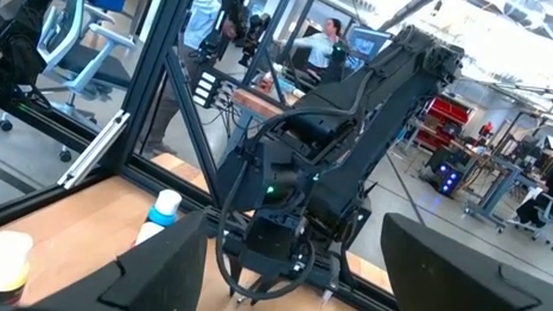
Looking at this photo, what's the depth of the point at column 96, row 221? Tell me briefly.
Approximately 20.2 inches.
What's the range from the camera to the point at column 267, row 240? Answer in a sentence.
I'd say 16.9 inches.
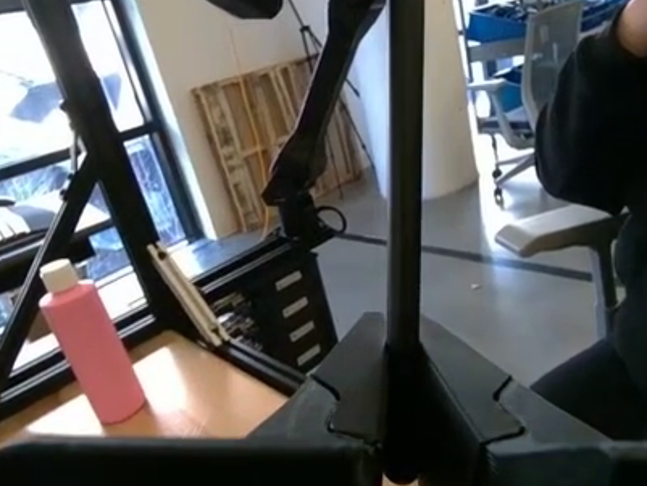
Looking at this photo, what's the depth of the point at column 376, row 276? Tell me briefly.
Approximately 103.6 inches.
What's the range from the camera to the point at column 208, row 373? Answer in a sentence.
I'd say 22.0 inches.
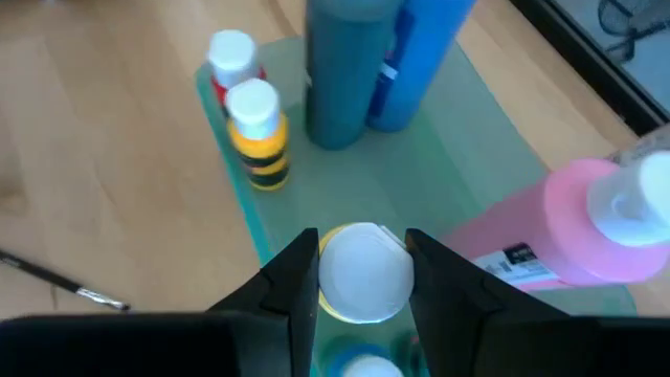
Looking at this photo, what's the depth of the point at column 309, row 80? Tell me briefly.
Approximately 8.5 inches.
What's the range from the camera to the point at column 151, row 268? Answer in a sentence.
I'd say 9.5 inches.
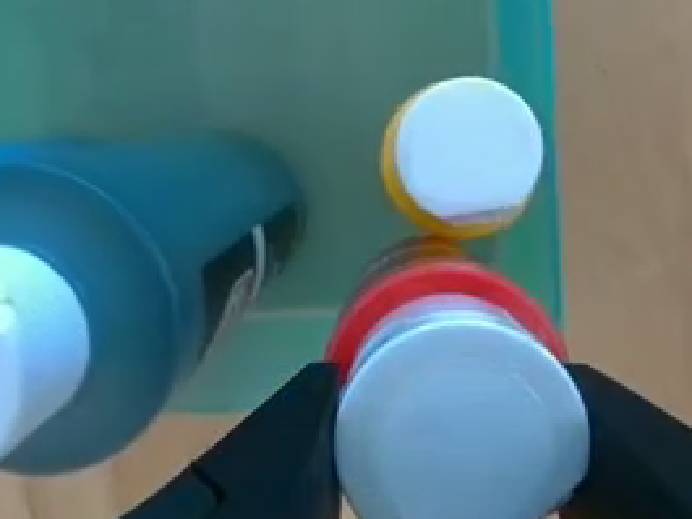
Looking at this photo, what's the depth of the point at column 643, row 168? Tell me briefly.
Approximately 9.8 inches.
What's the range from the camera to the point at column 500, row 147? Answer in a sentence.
I'd say 6.0 inches.
